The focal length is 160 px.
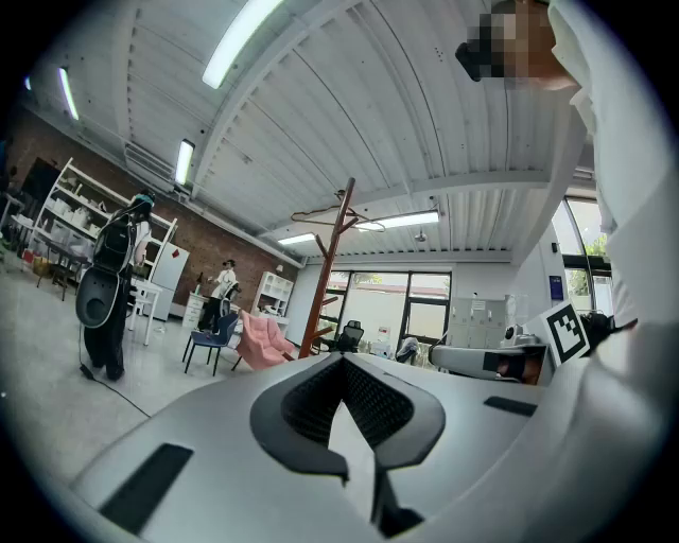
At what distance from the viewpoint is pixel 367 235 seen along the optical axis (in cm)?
336.6

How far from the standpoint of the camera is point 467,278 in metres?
2.652

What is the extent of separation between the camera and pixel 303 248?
484.6cm

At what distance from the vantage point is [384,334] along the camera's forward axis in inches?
121.75

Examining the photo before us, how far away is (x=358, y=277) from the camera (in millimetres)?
4569

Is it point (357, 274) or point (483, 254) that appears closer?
point (483, 254)

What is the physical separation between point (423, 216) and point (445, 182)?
19.15 inches

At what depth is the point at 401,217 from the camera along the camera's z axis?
199.3 cm

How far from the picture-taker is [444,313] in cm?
295.8

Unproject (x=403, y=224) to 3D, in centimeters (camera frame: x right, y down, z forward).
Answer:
(89.5, -69.8, 209.6)

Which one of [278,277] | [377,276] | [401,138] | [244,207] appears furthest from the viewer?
[278,277]

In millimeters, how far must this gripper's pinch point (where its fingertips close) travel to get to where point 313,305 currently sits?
445

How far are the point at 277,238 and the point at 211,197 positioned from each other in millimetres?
2057

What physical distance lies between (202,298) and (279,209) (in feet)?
8.537

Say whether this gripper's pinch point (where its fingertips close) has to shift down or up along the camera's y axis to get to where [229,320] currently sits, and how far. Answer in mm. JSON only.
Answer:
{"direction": "down", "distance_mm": 551}

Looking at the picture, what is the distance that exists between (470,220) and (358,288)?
10.222ft

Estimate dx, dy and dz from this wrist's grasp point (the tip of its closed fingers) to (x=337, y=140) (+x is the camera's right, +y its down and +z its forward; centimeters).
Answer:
(-2.6, -159.1, 141.6)

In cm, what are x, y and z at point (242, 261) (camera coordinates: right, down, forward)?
(-267.8, -35.4, 403.1)

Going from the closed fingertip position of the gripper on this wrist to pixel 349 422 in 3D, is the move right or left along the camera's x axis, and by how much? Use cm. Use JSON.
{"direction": "right", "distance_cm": 10.9}

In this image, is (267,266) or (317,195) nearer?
(317,195)

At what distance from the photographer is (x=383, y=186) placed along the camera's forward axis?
2.034 meters

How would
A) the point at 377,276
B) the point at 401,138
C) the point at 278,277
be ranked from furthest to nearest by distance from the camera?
the point at 278,277
the point at 377,276
the point at 401,138

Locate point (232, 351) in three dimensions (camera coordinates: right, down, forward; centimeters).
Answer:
(-205.0, 149.3, 258.0)

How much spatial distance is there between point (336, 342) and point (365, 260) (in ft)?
7.125

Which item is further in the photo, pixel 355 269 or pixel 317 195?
pixel 355 269

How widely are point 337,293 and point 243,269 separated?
9.142ft

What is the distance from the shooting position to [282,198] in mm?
2813
